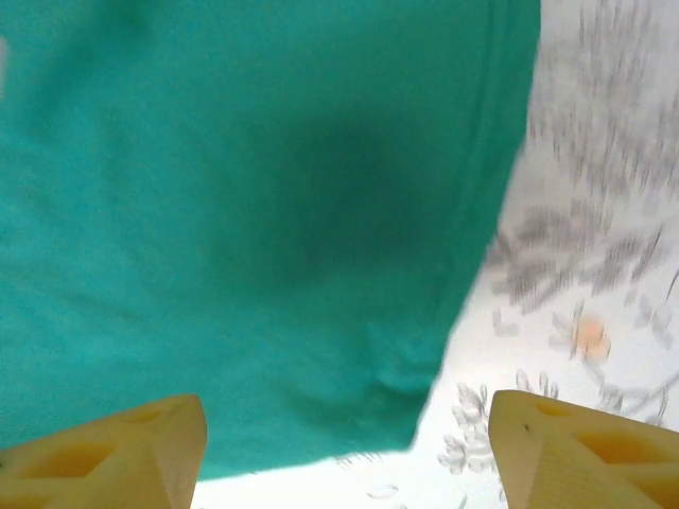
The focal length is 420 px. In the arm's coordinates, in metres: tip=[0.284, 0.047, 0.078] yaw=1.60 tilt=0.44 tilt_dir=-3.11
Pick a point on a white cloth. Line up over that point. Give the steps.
White cloth: at (567, 320)
Going straight down, the gripper lands at: (345, 349)
Error right in the picture ≈ 0.087 m
Error up in the picture ≈ 0.008 m
Picture right, in the arm's axes = (cos(yaw), sin(yaw)) = (cos(1.60), sin(1.60)) = (-0.029, 1.000)
Picture up, in the arm's axes = (-sin(yaw), cos(yaw)) = (-1.000, -0.029)
Move = error right * picture right + error up * picture up = 0.087 * (-0.029, 1.000) + 0.008 * (-1.000, -0.029) = (-0.011, 0.087) m
Target = tip + move = (0.284, 0.047) + (-0.011, 0.087) = (0.273, 0.134) m
Length of the move = sqrt((-0.011)^2 + 0.087^2) = 0.088 m
Lined up before the move (within 0.02 m)? 0.088 >= 0.02, so no
